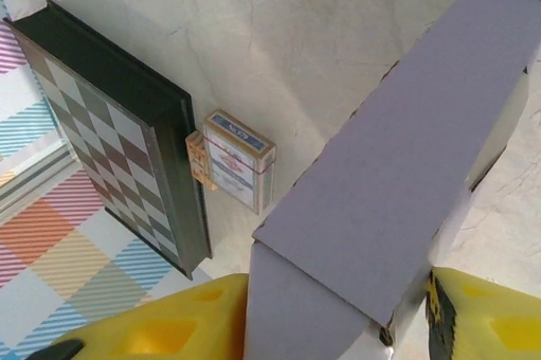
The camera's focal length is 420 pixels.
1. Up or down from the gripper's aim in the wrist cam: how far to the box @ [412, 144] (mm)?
Nudge it 26 millimetres up.
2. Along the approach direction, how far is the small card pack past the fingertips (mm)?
Looks like 216 millimetres.
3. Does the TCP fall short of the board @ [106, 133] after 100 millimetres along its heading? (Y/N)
Y
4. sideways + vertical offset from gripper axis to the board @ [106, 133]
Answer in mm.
Move 222 millimetres left and 102 millimetres down.
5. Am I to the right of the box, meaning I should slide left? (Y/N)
N
